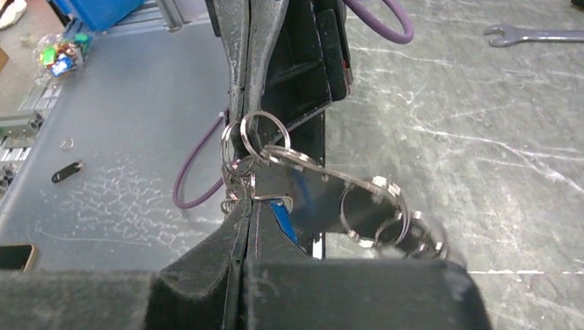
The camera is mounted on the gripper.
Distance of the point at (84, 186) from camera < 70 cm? Yes.
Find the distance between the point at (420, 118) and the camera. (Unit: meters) Roughly 0.53 m.
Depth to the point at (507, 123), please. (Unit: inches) Roughly 20 in.
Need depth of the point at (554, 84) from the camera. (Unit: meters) Roughly 0.52 m.
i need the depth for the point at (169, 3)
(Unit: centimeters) Roughly 71 cm.
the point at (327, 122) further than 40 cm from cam Yes.
